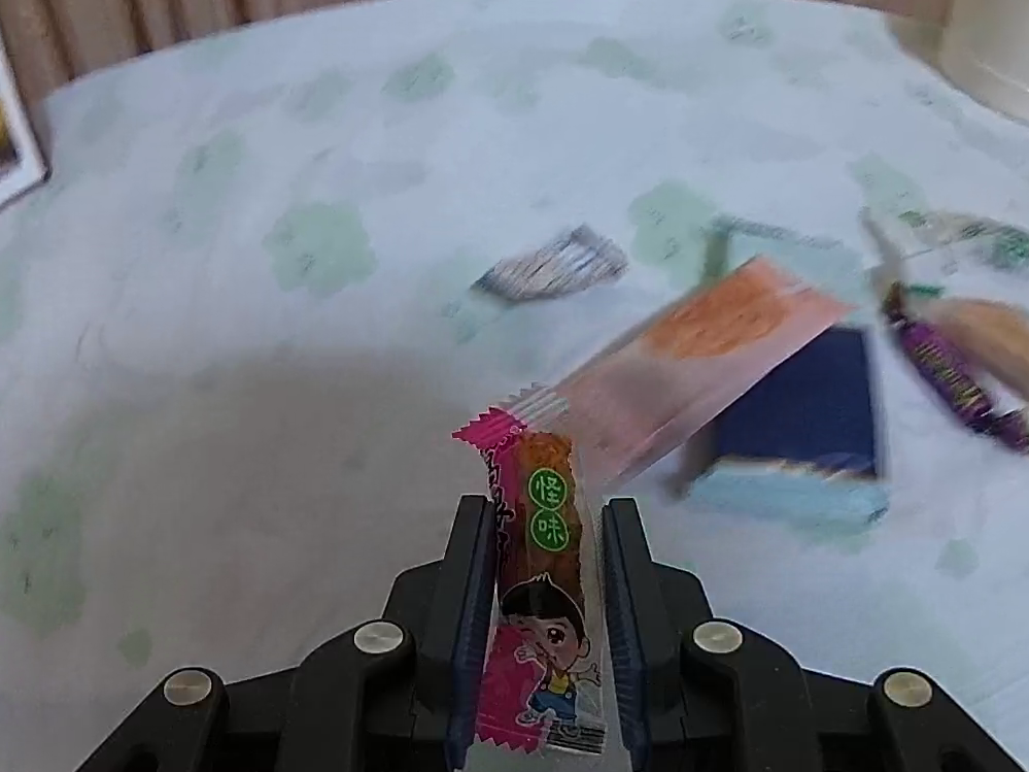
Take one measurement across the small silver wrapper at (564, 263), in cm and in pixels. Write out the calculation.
True size: about 5.4 cm
Endpoints: (481, 291), (618, 246)
Size in the image = sqrt((618 - 481)^2 + (291 - 246)^2) = 144 px
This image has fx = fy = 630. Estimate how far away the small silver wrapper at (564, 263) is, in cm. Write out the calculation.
Depth = focal length * true size / size in the image = 630 * 5.4 / 144 = 23.6 cm
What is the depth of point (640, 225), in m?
0.255
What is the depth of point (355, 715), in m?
0.061
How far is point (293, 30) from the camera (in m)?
0.372
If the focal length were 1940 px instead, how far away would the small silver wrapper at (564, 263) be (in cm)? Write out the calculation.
Depth = focal length * true size / size in the image = 1940 * 5.4 / 144 = 72.8 cm
